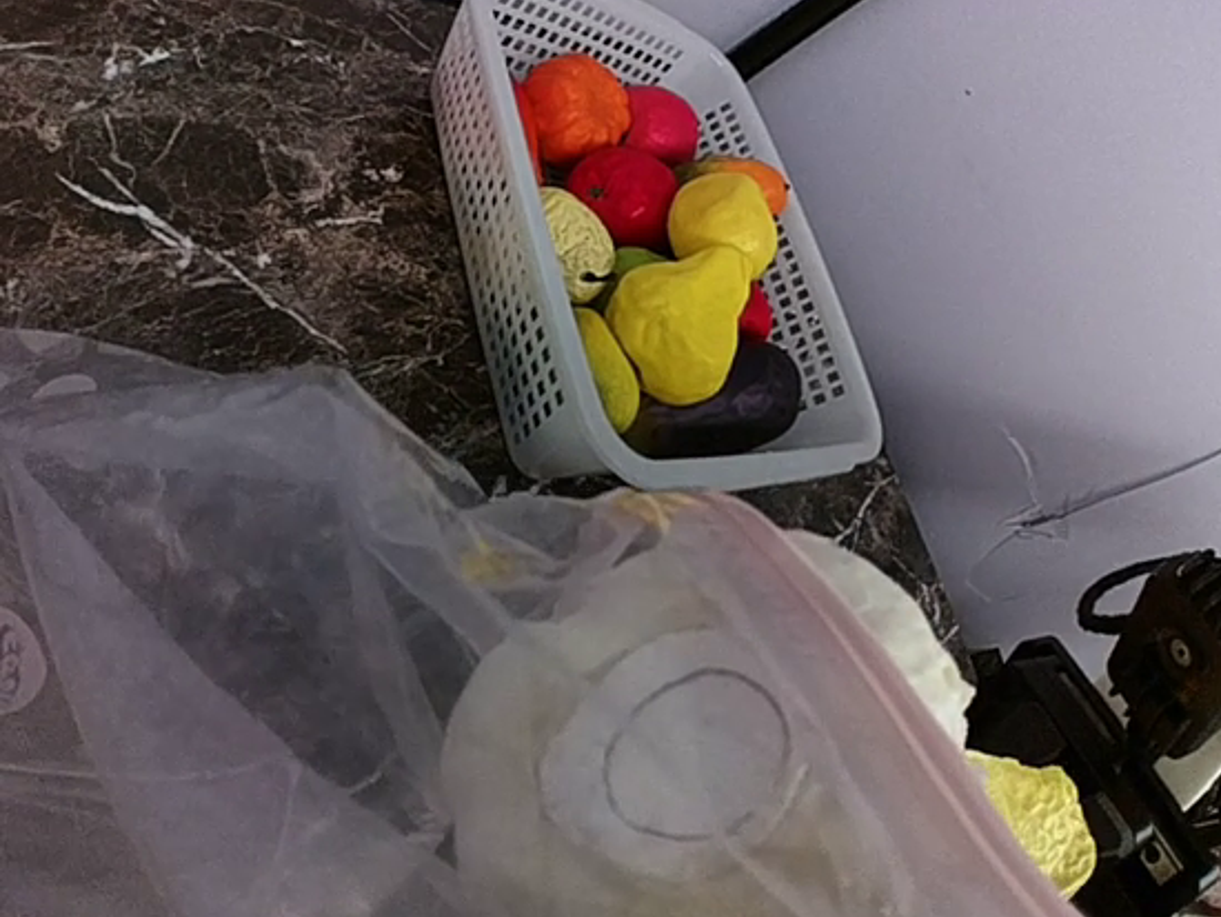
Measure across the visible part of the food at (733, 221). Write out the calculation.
Physical size: about 6.2 cm
Opposite edges: (674, 205), (776, 234)
Apparent size = sqrt((776 - 674)^2 + (234 - 205)^2) = 106 px
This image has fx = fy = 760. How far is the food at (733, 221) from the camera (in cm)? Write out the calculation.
Depth = focal length * physical size / apparent size = 760 * 6.2 / 106 = 44.5 cm
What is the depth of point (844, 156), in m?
0.783
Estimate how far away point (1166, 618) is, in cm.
15.1
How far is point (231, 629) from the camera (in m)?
0.215
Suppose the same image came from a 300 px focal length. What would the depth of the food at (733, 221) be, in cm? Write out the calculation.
Depth = focal length * physical size / apparent size = 300 * 6.2 / 106 = 17.5 cm
